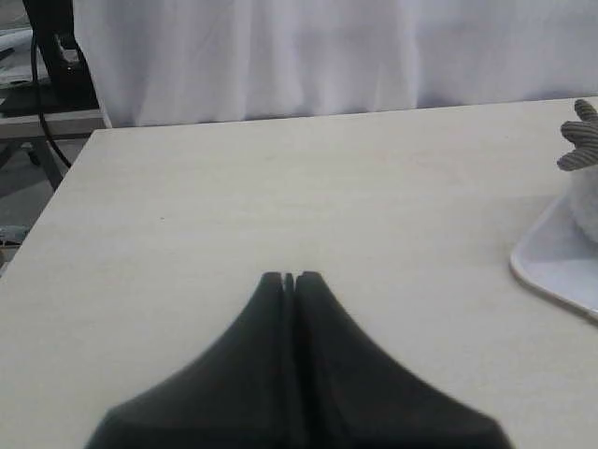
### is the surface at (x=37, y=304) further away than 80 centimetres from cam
No

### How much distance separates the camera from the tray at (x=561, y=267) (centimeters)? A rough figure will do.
40 centimetres

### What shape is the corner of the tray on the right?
The tray's corner is rounded.

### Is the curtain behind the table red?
No, it's whitish.

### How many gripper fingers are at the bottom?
There are two dark gripper fingers.

